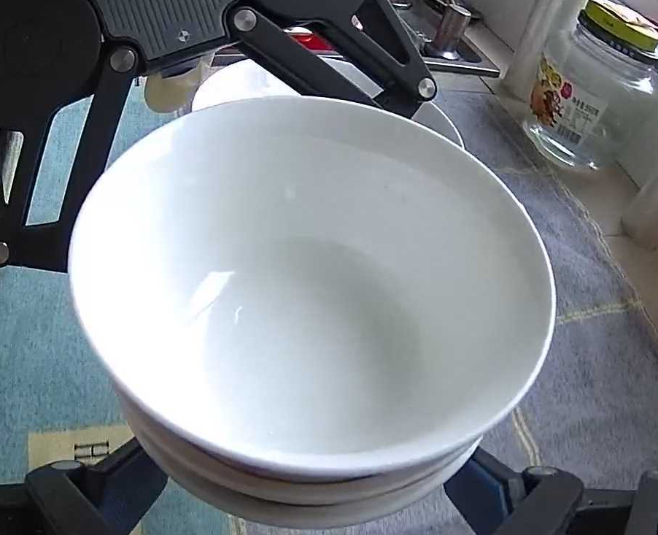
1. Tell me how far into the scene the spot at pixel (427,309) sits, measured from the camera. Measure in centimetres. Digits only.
14.7
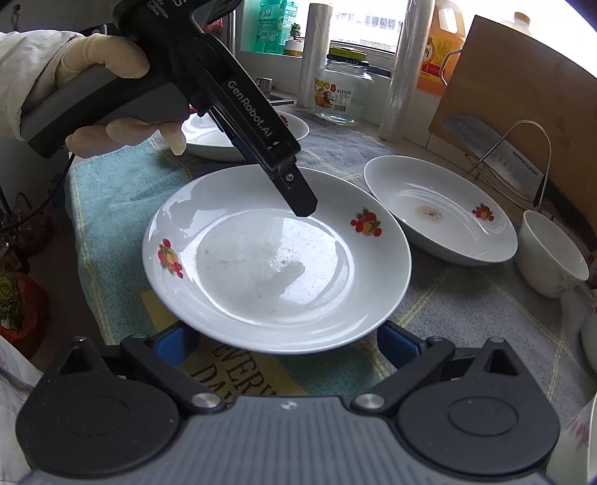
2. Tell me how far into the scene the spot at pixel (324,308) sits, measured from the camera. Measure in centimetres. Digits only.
17.0
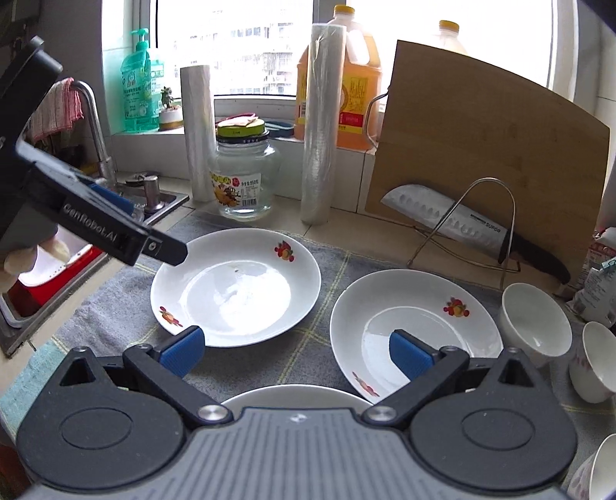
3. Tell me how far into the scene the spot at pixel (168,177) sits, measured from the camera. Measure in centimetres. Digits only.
60.3
